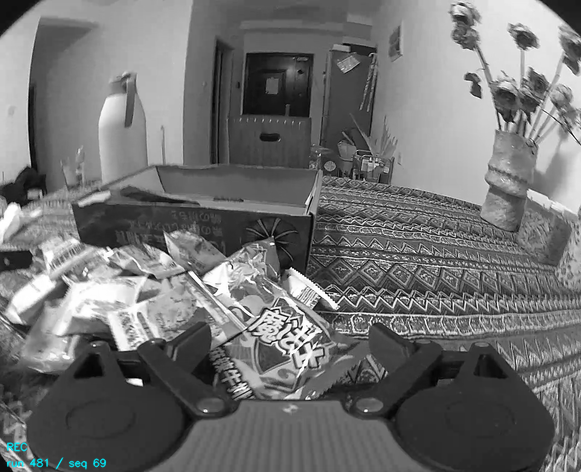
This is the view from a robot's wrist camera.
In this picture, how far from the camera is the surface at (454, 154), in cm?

97.3

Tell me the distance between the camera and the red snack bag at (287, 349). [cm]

15.2

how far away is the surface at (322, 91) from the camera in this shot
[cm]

400.0

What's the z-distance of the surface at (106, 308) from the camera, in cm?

16.2

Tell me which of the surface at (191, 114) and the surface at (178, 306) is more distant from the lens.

surface at (191, 114)

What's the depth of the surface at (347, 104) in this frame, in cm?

259.0

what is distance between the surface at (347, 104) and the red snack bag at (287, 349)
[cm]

309.6

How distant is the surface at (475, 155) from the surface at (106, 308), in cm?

114.5

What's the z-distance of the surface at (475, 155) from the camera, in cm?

80.1

